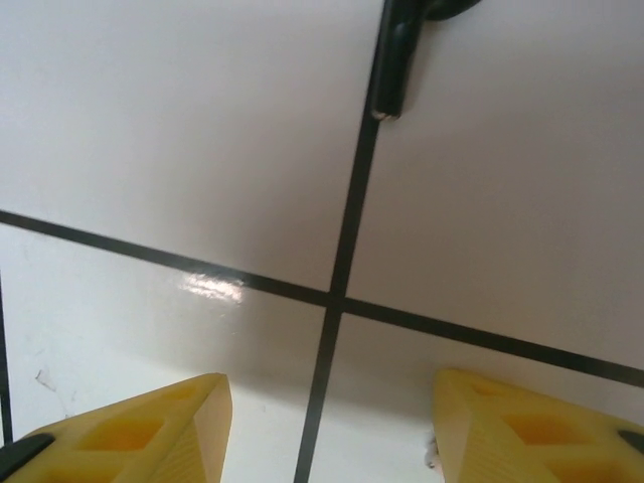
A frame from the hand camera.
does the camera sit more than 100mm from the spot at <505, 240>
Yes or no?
No.

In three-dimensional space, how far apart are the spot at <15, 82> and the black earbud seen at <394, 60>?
Approx. 93mm.

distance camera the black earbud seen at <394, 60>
Approx. 72mm.

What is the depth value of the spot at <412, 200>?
Approx. 83mm.

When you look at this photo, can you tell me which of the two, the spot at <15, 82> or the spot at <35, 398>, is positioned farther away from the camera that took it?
The spot at <35, 398>.

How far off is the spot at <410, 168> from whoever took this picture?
Approx. 81mm.

